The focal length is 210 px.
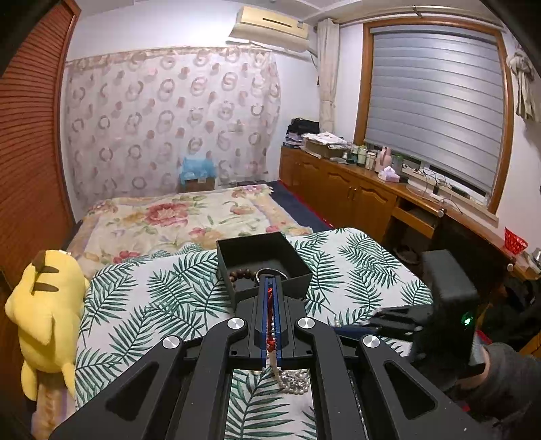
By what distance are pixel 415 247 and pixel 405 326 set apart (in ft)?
5.52

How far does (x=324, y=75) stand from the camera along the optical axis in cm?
175.7

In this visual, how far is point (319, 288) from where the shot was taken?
1.192 ft

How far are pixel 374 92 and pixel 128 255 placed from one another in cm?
234.2

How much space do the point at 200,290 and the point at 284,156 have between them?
220.4 centimetres

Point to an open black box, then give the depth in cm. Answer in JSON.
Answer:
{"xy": [264, 264], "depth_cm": 40.8}

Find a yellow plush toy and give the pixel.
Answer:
(44, 305)

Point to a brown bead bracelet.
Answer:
[241, 272]

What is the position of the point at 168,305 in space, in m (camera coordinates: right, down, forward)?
(-0.165, 0.121, 0.293)

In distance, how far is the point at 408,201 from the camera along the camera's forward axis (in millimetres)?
1145

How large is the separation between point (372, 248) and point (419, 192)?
1.19 metres

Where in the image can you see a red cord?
(270,342)

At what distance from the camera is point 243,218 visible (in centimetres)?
116.1

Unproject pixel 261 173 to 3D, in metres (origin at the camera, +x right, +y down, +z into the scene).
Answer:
(-0.104, -0.643, 2.315)

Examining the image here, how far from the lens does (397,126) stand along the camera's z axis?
1454 millimetres

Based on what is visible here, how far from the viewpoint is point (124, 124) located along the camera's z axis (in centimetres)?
139.9

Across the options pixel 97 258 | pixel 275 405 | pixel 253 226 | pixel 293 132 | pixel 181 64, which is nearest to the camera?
pixel 275 405

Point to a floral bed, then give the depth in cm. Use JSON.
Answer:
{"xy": [176, 217], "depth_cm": 110.6}

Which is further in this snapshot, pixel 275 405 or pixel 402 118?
pixel 402 118

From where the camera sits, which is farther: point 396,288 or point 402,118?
point 402,118

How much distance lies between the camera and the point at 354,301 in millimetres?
338

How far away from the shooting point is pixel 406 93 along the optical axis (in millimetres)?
1246
